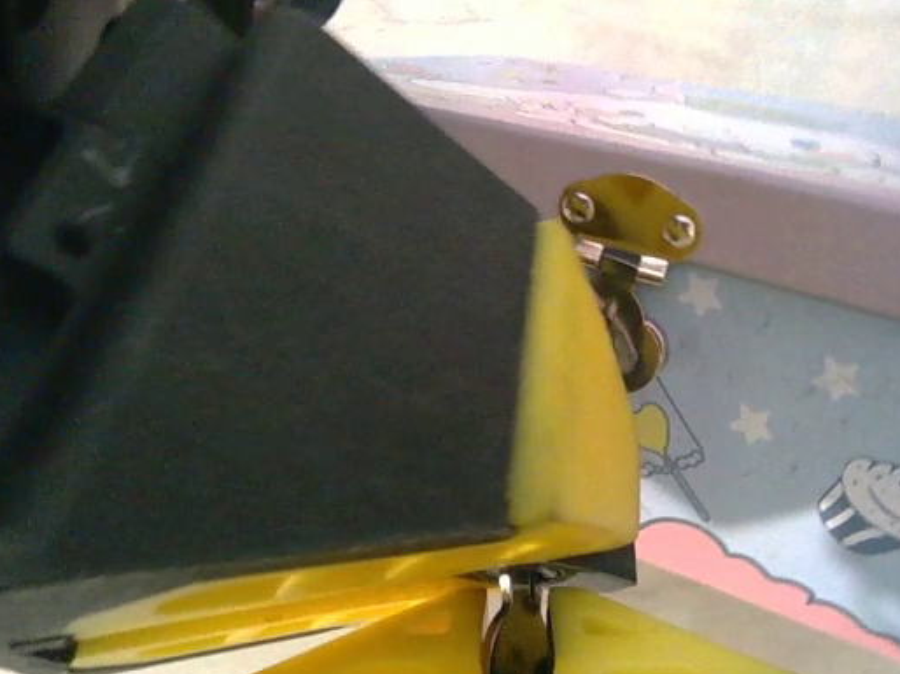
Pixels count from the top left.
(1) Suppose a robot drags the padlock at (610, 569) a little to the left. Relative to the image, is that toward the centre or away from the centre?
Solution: Toward the centre
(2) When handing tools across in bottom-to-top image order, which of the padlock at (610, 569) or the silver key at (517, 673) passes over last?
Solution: The padlock
